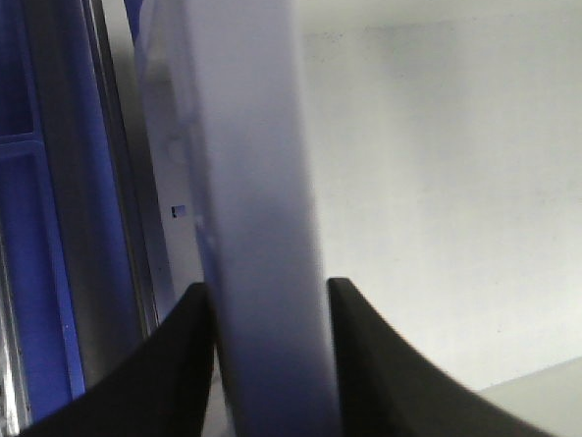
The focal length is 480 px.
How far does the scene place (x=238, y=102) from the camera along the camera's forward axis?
0.259 feet

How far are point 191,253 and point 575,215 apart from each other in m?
0.276

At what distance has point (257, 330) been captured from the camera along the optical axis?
87 mm

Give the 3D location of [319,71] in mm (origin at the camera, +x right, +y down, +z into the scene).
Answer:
(17, -89, 291)

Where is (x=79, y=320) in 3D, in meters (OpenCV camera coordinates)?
(-0.109, 0.053, 0.252)

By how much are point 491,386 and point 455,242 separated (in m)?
0.098

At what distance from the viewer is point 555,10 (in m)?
0.326

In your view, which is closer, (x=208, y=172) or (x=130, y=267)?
(x=208, y=172)

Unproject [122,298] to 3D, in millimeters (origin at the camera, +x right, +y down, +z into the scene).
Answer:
(-88, 41, 253)

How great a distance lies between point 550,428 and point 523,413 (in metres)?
0.024

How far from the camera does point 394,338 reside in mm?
92

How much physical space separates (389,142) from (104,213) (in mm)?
175

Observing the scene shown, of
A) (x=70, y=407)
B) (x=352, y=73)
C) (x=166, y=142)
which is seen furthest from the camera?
(x=352, y=73)

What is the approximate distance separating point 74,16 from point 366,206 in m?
0.200

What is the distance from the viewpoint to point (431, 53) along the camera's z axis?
0.314 metres

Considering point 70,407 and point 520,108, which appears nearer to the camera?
point 70,407

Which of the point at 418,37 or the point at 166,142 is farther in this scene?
the point at 418,37

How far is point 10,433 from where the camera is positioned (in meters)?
0.255

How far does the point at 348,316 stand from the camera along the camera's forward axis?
99mm

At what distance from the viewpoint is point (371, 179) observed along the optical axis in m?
0.305

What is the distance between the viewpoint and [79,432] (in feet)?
0.203

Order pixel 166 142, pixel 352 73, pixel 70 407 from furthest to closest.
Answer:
pixel 352 73
pixel 166 142
pixel 70 407

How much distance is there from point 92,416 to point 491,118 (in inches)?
12.82
